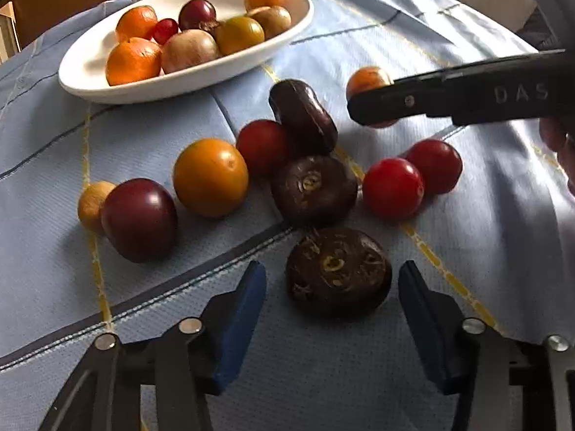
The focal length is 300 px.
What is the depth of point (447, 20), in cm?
34.2
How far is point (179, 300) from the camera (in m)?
0.120
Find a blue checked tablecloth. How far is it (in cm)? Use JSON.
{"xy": [505, 37], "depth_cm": 32.9}
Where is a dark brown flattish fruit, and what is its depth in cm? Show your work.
Pixel: (339, 277)
Endpoints: (285, 273), (391, 273)
Size in pixels = 391 - 285 = 106 px
Real size ≈ 4.3 cm
Distance from the camera = focal length × real size / size in pixels = 300 × 4.3 / 106 = 12.2 cm
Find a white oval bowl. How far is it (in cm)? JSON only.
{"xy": [91, 67], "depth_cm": 21.1}
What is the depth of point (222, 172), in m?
0.130
